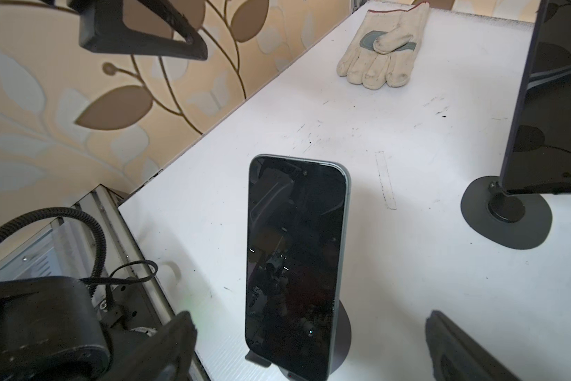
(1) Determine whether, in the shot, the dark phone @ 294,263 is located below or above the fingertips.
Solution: above
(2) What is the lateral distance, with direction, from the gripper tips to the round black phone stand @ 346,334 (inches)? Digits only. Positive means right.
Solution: 1.5
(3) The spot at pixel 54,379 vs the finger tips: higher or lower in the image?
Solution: lower
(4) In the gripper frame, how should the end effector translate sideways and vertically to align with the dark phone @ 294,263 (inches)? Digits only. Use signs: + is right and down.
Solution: (-0.4, 0.9)
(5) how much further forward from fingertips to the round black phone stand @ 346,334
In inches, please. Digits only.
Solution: 3.4
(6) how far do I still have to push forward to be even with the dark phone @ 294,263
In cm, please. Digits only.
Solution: 6.0
